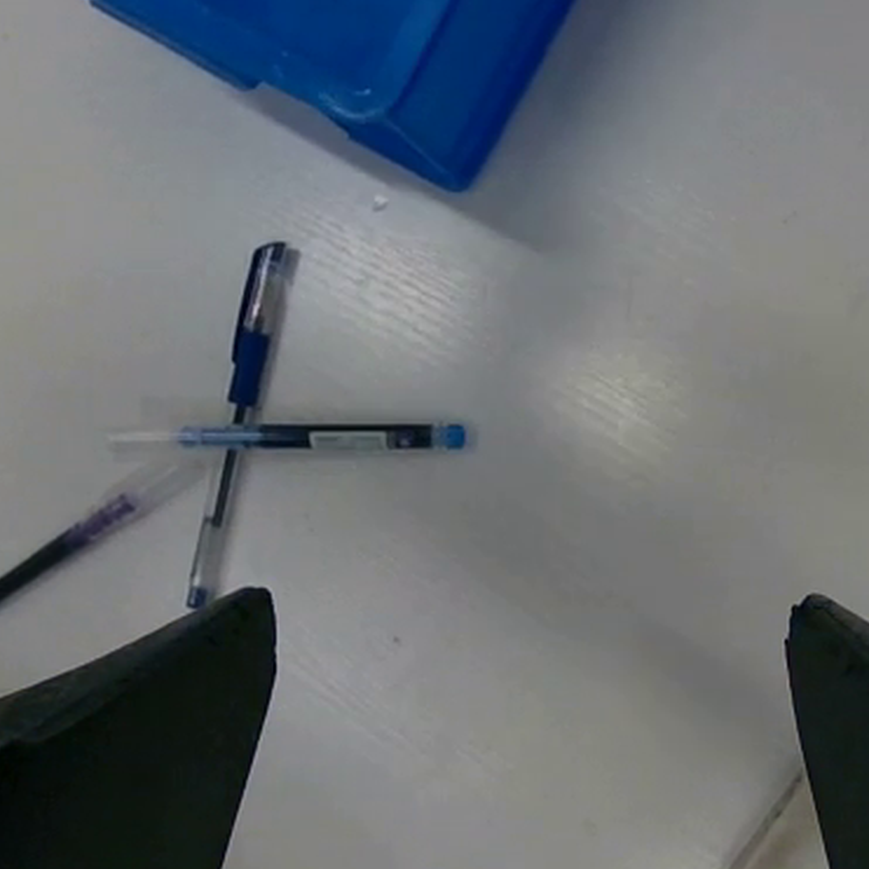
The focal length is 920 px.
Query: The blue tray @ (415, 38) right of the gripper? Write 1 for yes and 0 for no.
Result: 0
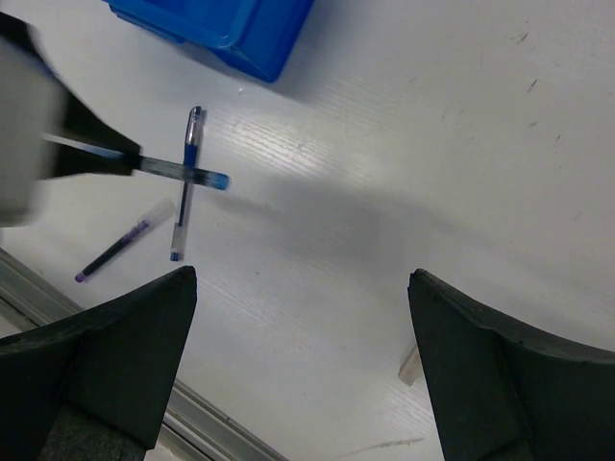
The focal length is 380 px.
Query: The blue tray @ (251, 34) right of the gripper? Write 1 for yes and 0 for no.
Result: 0
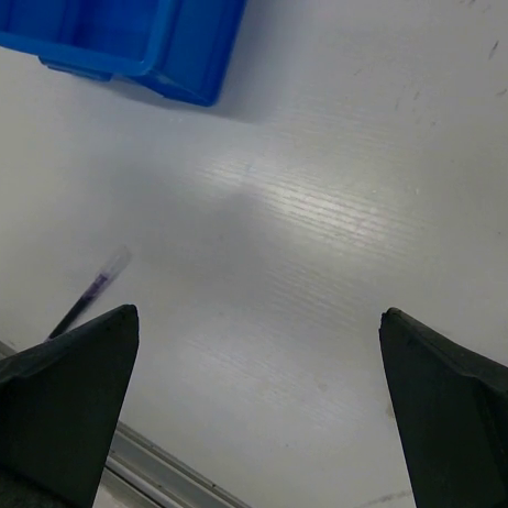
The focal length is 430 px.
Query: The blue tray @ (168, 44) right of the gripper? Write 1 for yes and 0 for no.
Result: 0
